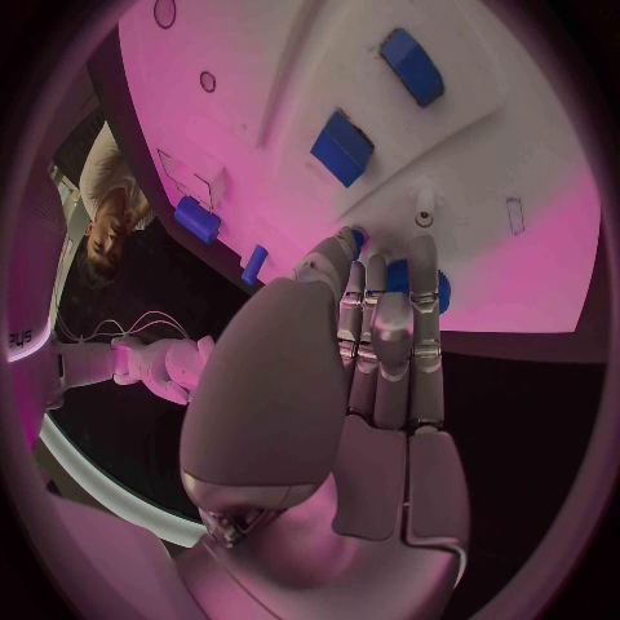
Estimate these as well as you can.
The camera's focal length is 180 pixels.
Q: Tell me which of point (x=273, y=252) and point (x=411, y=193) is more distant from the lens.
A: point (x=273, y=252)
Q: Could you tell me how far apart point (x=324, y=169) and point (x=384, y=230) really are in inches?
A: 2.0
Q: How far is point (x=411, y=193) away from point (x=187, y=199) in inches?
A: 9.5
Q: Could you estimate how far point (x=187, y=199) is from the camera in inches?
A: 6.8
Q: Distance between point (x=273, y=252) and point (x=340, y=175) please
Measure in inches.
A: 5.8
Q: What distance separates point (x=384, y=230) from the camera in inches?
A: 4.2
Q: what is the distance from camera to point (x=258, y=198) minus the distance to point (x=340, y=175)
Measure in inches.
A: 3.0
